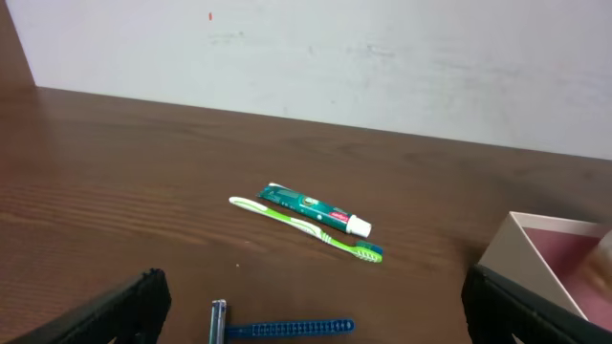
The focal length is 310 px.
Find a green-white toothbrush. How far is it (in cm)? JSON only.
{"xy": [366, 251], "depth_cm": 32.3}
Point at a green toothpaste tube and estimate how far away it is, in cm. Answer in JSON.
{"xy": [330, 215], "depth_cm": 35.1}
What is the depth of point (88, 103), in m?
0.571
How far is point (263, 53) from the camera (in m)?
0.556
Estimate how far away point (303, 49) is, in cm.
54.8
